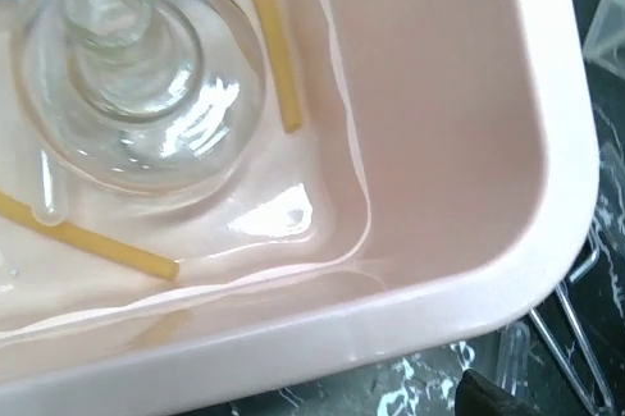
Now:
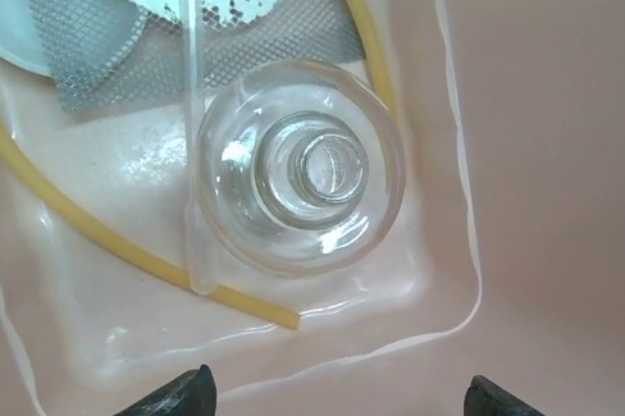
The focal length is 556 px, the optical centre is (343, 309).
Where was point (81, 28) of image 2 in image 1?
out of view
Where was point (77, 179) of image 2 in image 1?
out of view
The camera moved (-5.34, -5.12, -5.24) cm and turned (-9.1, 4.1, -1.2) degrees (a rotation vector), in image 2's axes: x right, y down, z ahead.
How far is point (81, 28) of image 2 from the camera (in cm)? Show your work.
In image 1: out of view, so can't triangulate
Depth ≈ 19.8 cm
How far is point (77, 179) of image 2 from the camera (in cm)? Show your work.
In image 1: out of view, so can't triangulate
Depth ≈ 22.0 cm
